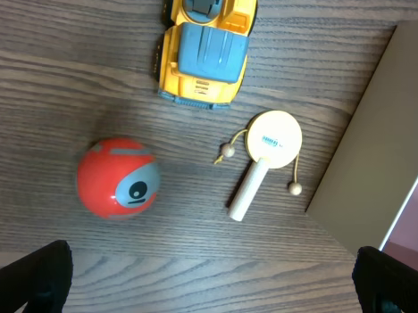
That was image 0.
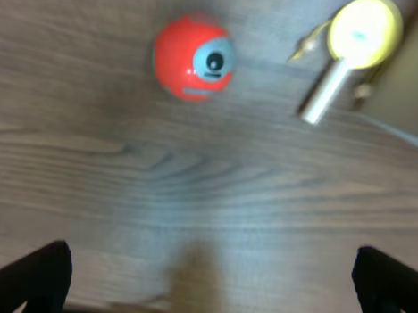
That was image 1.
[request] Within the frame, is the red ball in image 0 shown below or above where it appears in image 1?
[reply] below
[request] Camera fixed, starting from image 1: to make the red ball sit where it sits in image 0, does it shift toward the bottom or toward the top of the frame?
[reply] toward the bottom
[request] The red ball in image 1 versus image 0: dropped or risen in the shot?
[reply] risen
